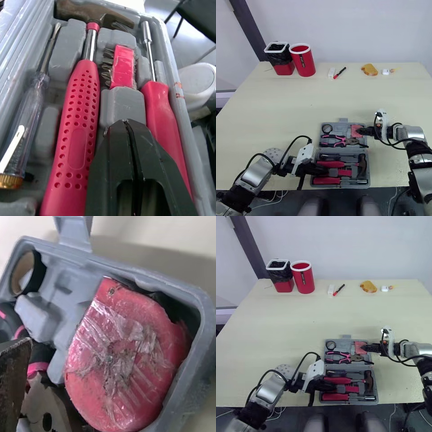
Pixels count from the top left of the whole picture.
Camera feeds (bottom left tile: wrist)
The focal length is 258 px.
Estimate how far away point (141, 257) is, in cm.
12.8
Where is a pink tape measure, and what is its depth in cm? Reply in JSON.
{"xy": [124, 356], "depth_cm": 10.1}
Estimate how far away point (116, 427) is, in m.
0.094
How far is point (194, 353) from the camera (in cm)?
8.0
